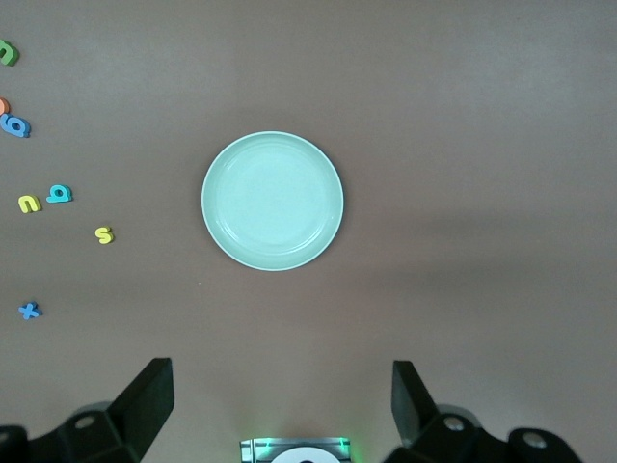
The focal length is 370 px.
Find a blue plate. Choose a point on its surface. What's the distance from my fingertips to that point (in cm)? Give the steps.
Where the fingertips would meet: pixel (286, 368), depth ≈ 16.4 cm
Blue plate: pixel (273, 190), depth ≈ 53.8 cm
Ahead = object depth - fingertip depth = 53.8 - 16.4 = 37.4 cm
Right of the fingertips ≈ -4.3 cm
Down from the fingertips ≈ -12.1 cm
Total distance = sqrt(ahead^2 + right^2 + down^2) = sqrt(37.4^2 + (-4.3)^2 + (-12.1)^2) = 39.5 cm
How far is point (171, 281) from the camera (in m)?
0.580
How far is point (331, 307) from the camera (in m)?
0.596
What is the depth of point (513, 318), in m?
0.609
